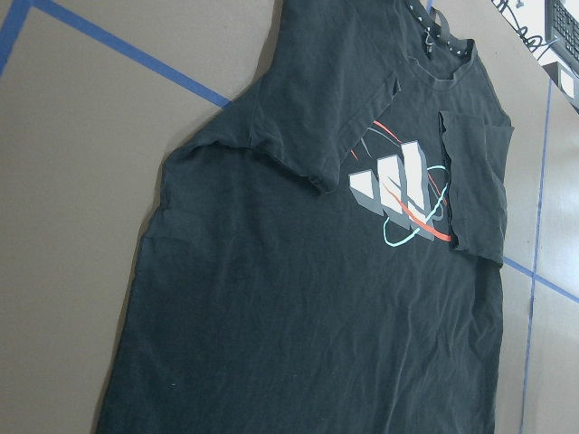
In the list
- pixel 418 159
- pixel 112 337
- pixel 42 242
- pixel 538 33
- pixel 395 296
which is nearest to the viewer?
pixel 42 242

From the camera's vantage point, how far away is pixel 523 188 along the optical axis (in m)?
0.719

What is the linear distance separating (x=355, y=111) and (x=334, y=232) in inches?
5.38

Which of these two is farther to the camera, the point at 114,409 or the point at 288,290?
the point at 288,290

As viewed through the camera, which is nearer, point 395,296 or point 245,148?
point 245,148

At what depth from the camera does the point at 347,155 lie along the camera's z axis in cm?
44.8

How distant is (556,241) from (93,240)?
81.9cm

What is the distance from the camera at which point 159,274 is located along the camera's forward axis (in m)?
0.314

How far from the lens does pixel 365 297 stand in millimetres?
451

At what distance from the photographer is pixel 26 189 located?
26.4 centimetres

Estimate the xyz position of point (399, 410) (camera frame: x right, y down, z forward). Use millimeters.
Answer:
(123, 215, 472)

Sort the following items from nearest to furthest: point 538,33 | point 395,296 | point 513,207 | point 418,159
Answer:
1. point 395,296
2. point 418,159
3. point 513,207
4. point 538,33

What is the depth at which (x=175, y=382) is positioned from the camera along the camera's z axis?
1.035 ft

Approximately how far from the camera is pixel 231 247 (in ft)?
1.155

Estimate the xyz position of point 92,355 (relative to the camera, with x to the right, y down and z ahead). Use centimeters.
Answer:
(-13.3, 9.2, 28.3)

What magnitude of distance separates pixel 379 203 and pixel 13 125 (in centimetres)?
35.0

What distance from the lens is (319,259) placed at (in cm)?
41.2

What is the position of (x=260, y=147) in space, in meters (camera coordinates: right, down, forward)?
(-0.026, -0.063, 0.372)

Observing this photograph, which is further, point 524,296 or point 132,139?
point 524,296

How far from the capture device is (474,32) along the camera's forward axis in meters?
0.639

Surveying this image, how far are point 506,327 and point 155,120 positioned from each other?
1.979 ft

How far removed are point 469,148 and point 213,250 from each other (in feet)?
1.392

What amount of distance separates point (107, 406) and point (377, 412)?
0.283 meters
